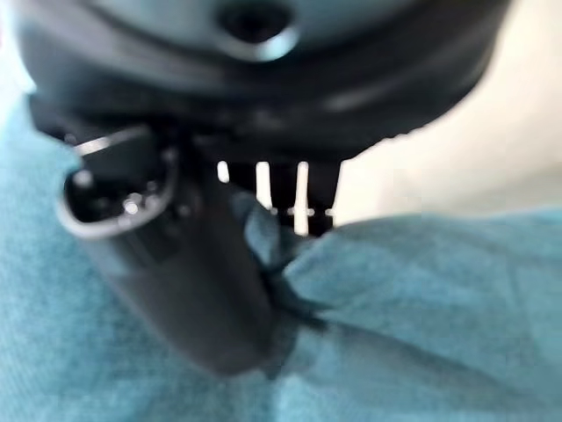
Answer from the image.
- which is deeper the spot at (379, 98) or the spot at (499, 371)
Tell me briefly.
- I'd go with the spot at (499, 371).
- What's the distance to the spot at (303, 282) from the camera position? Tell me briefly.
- Estimated at 0.087 meters.
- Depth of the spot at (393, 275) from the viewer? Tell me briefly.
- 0.087 meters from the camera.
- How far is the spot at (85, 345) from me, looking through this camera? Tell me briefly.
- Roughly 0.073 meters.
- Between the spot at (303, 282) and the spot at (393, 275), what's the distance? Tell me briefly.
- Straight line: 0.030 meters.
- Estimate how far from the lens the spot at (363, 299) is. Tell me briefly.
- 0.087 meters.
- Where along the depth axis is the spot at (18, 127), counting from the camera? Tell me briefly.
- Approximately 0.077 meters.
